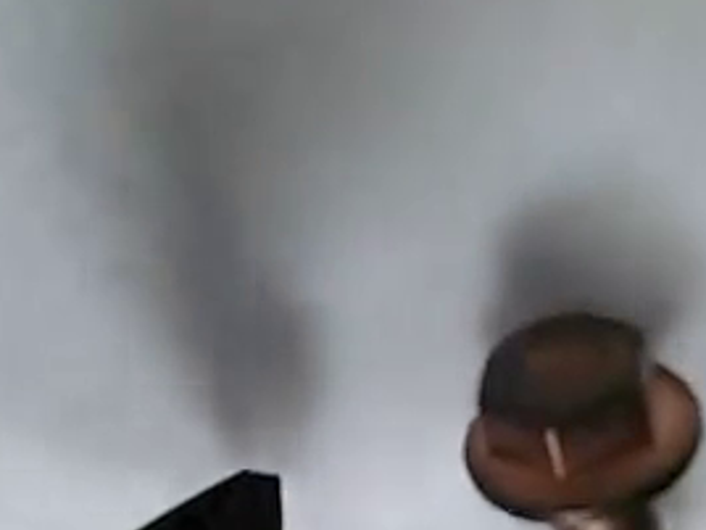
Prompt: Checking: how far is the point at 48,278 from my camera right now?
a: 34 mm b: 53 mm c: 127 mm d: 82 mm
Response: c

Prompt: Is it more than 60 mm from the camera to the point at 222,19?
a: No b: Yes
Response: b

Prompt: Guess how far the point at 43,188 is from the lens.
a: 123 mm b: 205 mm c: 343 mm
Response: a

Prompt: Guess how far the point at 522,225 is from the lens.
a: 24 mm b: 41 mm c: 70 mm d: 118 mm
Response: d

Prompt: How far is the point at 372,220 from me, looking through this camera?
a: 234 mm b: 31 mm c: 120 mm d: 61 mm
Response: c

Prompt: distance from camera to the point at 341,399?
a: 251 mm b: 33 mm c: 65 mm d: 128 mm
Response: d

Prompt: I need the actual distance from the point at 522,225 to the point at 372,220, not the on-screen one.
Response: 15 mm

